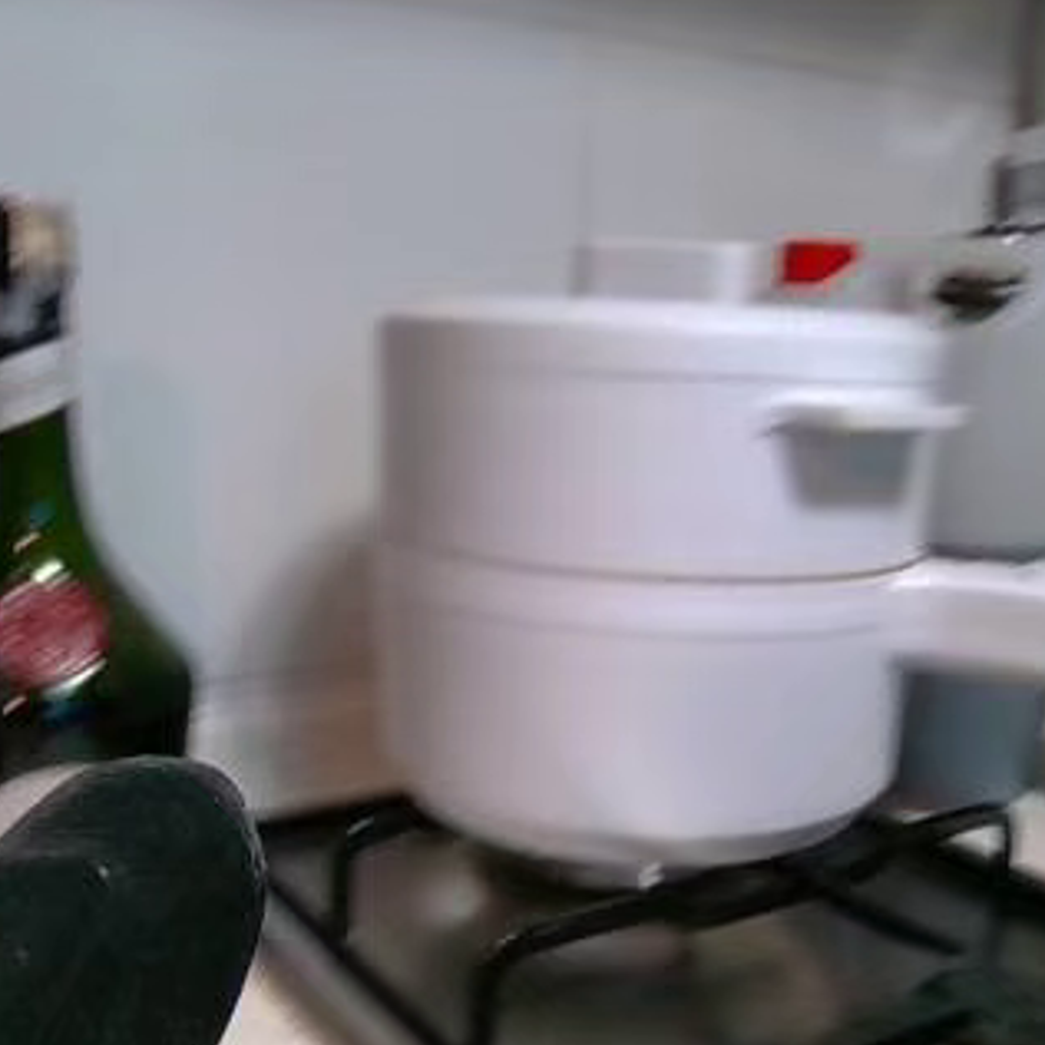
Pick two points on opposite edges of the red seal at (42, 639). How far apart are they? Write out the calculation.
Physical size ≈ 3.4 cm
Opposite edges: (42, 580), (42, 686)
Size in pixels = 686 − 580 = 106 px
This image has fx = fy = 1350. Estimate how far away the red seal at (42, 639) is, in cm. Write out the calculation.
Distance from the camera = focal length × physical size ÷ size in pixels = 1350 × 3.4 ÷ 106 = 43.3 cm
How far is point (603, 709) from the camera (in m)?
0.405
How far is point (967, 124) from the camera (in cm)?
75.9
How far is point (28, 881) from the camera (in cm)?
7.4
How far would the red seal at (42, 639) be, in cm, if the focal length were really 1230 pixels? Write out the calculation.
Distance from the camera = focal length × physical size ÷ size in pixels = 1230 × 3.4 ÷ 106 = 39.5 cm
